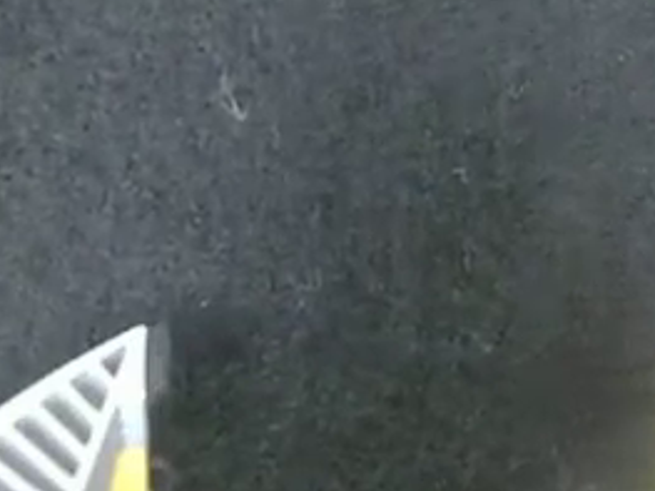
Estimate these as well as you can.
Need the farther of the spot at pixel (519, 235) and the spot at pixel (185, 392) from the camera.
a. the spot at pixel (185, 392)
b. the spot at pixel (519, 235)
b. the spot at pixel (519, 235)
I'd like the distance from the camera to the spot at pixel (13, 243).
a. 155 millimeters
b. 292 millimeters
a. 155 millimeters
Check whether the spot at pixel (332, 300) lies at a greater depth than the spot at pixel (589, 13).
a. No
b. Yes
a. No
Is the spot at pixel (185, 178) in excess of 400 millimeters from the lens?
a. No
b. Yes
a. No
